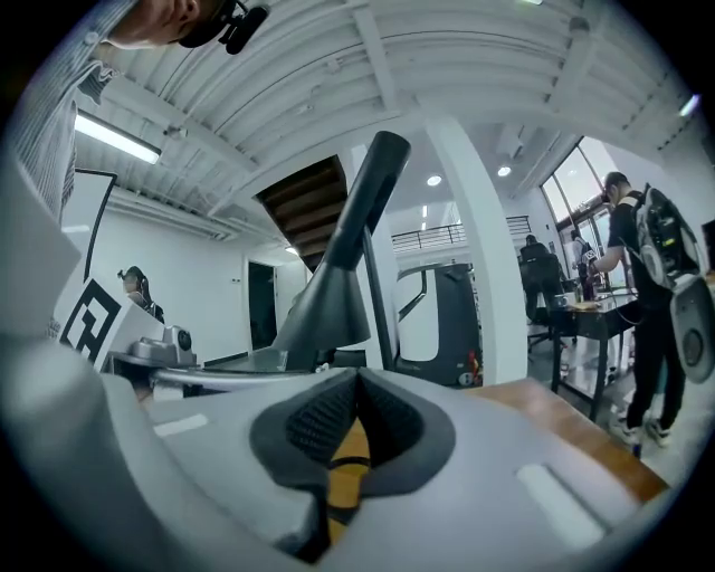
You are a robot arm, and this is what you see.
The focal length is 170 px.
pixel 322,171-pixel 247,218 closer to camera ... pixel 322,171
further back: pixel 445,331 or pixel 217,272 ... pixel 217,272
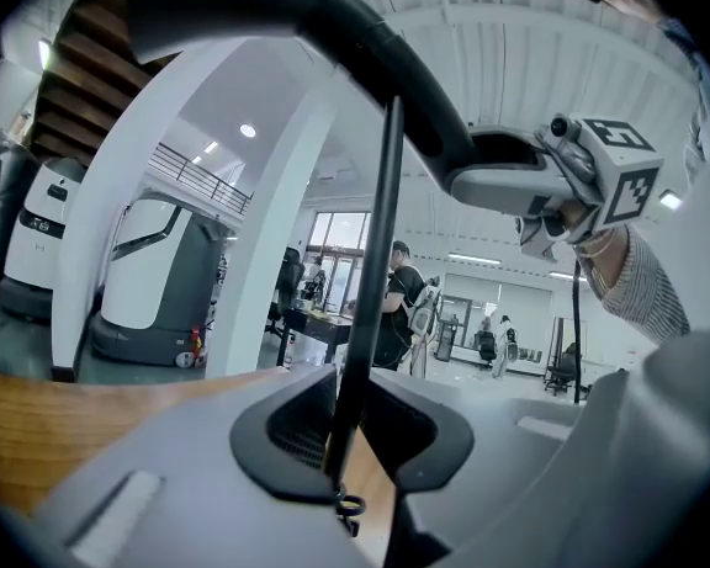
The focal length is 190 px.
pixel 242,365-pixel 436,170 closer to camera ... pixel 436,170
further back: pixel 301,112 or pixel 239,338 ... pixel 301,112
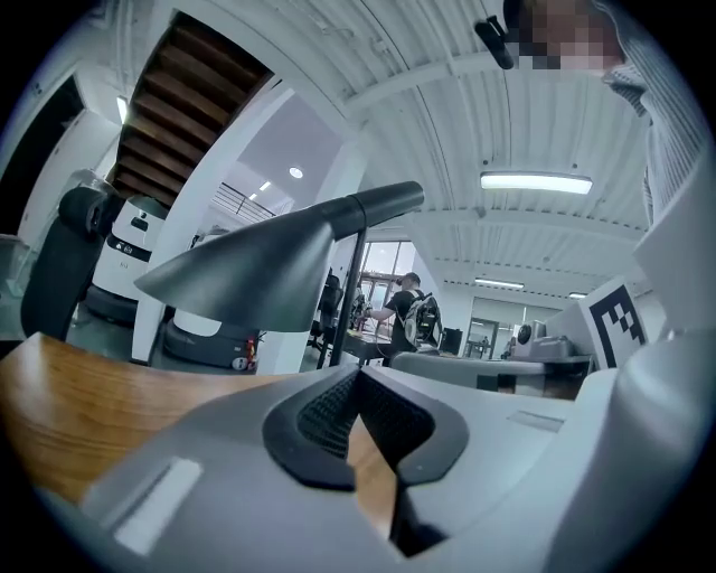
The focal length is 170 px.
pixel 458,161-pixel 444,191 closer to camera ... pixel 458,161
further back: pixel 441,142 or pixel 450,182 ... pixel 450,182
